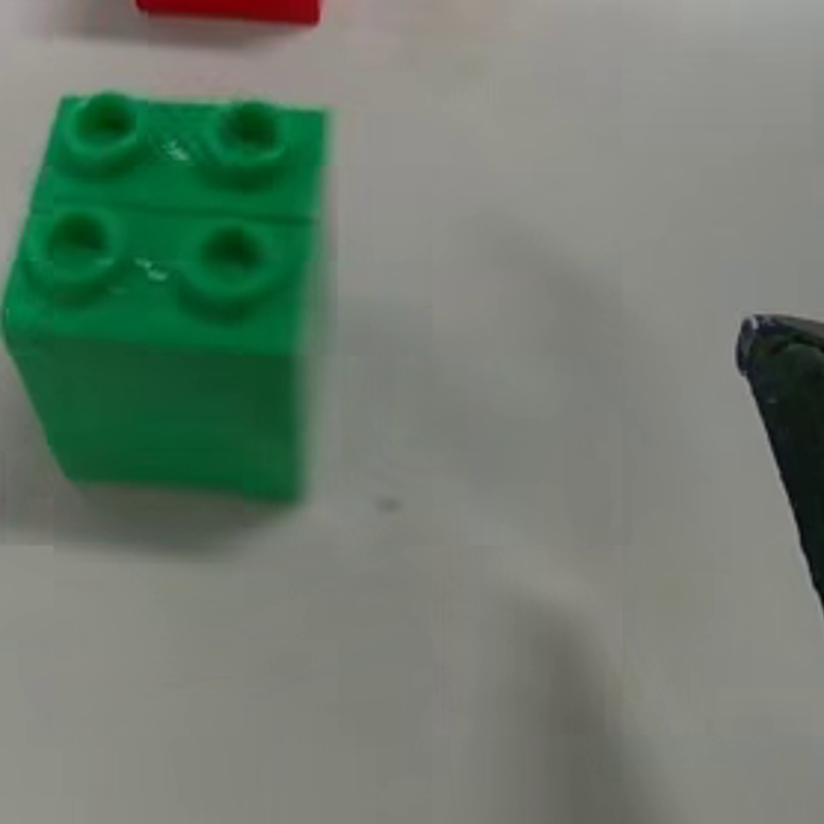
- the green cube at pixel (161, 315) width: 1.2 inches.
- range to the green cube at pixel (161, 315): 4.4 inches.
